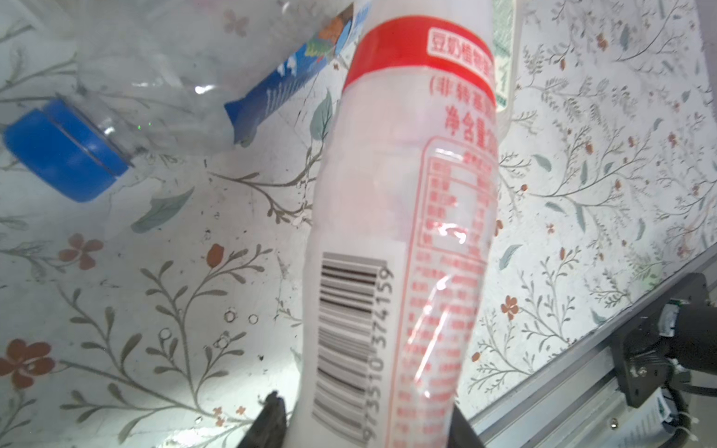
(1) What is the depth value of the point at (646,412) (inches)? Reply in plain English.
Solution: Looking through the camera, the point at (646,412) is about 12.4 inches away.
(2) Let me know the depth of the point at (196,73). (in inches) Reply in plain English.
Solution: The z-distance from the camera to the point at (196,73) is 4.4 inches.
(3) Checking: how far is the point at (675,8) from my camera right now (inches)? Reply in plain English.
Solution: In camera coordinates, the point at (675,8) has a depth of 16.5 inches.
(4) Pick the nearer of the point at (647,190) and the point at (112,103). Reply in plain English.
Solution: Measured from the camera, the closer of the point at (647,190) and the point at (112,103) is the point at (112,103).
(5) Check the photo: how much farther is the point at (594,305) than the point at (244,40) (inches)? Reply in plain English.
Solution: The depth offset of the point at (594,305) relative to the point at (244,40) is 7.0 inches.
